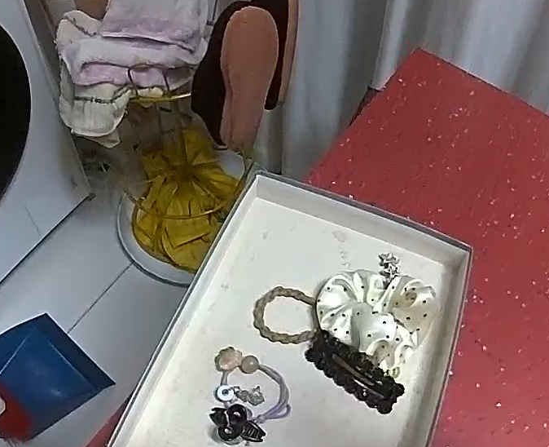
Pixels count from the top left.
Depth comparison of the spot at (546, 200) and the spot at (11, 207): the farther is the spot at (11, 207).
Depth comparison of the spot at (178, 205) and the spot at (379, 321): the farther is the spot at (178, 205).
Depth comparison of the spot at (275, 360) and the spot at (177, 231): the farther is the spot at (177, 231).
